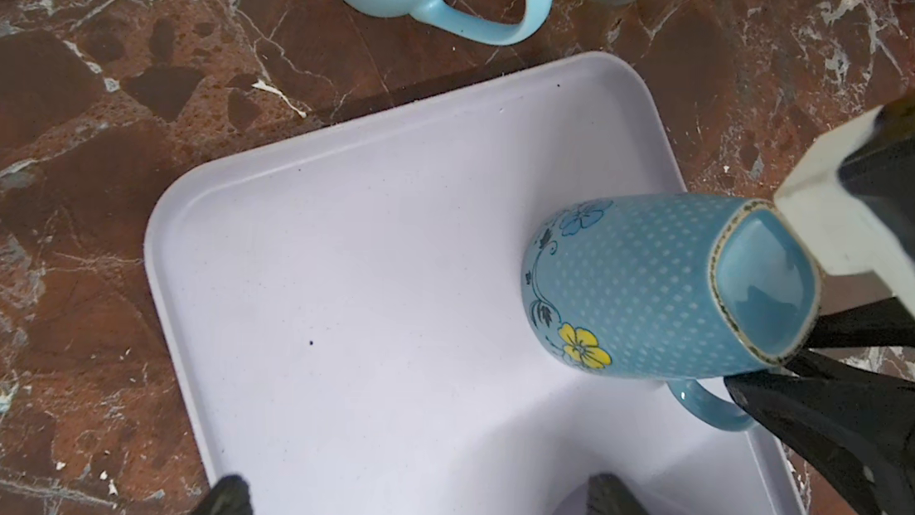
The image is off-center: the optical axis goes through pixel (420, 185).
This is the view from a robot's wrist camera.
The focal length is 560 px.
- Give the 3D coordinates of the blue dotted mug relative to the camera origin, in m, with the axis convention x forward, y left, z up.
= (0.214, -0.086, -0.035)
